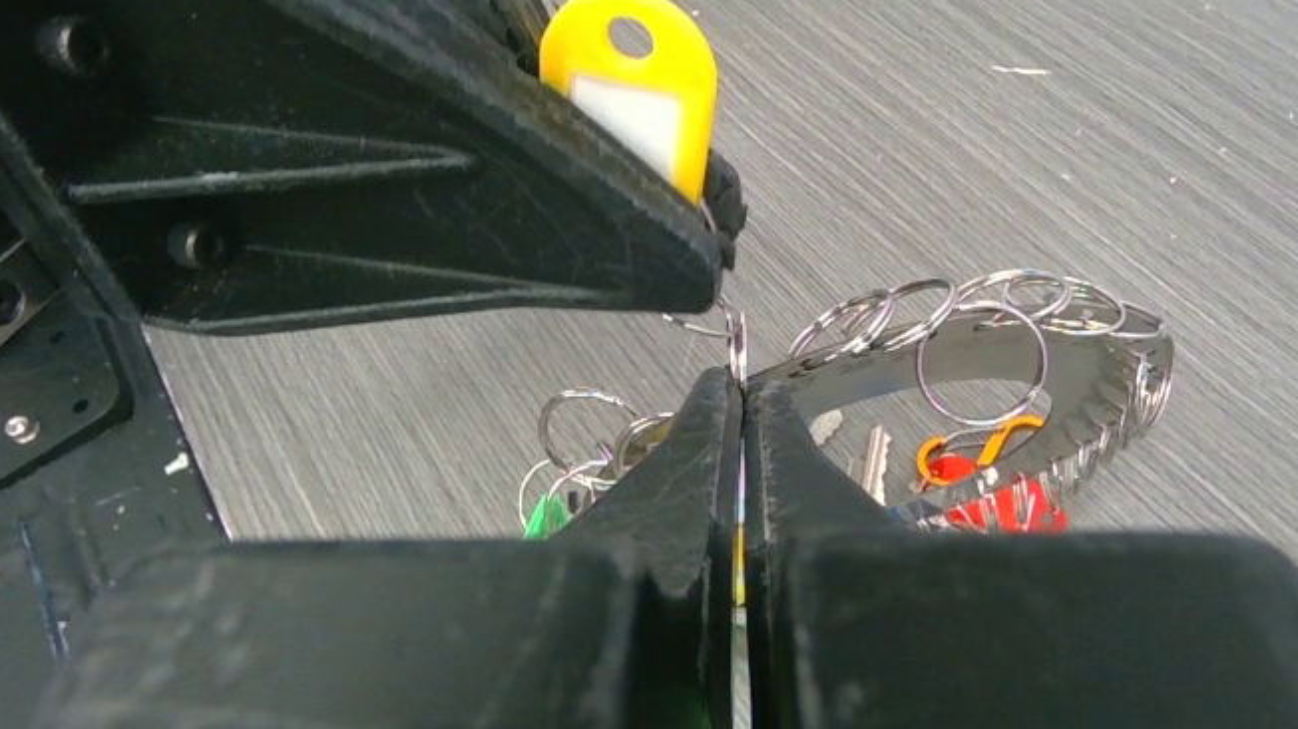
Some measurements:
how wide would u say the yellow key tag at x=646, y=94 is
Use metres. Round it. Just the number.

0.02

